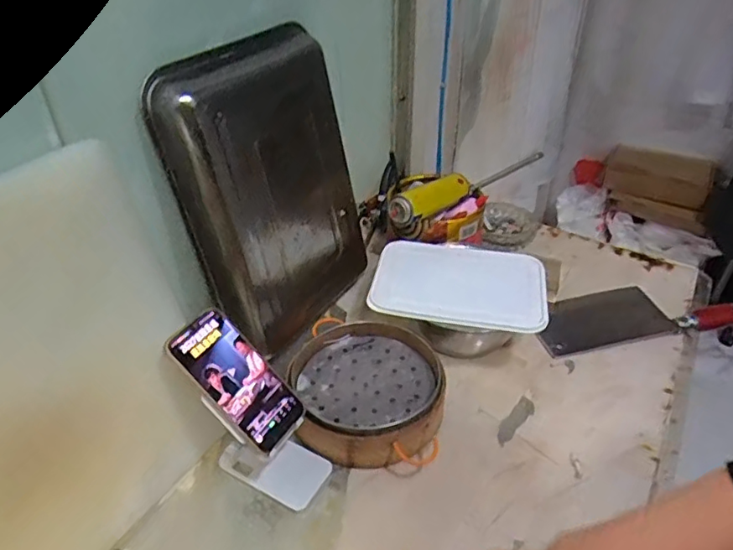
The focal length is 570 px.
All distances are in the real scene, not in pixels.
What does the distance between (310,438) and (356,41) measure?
2.157 feet

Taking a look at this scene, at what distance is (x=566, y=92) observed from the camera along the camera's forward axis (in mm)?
1826

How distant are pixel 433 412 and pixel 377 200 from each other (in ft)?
1.481

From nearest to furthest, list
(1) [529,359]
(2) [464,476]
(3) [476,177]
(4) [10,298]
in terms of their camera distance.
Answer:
(4) [10,298], (2) [464,476], (1) [529,359], (3) [476,177]

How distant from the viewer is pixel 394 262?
2.417 feet

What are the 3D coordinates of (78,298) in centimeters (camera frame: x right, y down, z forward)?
(-26.1, 2.2, 52.1)

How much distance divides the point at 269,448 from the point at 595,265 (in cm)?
59.7

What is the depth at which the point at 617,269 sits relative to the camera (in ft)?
2.895

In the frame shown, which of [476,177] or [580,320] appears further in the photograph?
[476,177]

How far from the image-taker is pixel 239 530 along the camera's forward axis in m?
0.551

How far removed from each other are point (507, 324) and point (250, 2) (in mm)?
503

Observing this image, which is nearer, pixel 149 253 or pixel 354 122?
pixel 149 253

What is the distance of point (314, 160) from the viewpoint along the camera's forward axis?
27.98 inches

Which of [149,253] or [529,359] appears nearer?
[149,253]

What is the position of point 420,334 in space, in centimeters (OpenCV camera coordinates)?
(6.9, 7.6, 73.2)

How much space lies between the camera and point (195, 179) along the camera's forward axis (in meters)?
0.583

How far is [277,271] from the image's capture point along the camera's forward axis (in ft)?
2.208

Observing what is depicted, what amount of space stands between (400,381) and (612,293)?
369mm

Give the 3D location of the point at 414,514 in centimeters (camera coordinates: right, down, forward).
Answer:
(4.7, 23.5, 56.5)

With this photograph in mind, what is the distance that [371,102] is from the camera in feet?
3.263

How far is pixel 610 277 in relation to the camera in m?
0.880

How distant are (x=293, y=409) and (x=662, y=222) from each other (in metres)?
1.562

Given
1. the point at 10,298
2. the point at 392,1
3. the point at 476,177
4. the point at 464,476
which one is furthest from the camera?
the point at 476,177
